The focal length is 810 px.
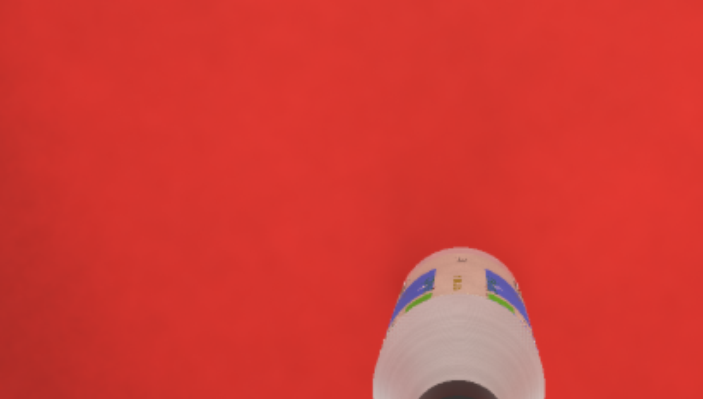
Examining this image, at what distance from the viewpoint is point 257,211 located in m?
0.387

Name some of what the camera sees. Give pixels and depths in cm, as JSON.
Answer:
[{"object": "bottle", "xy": [459, 370], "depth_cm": 24.8}]

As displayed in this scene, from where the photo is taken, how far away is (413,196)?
376mm

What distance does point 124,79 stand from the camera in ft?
1.271

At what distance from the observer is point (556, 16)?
0.357 m
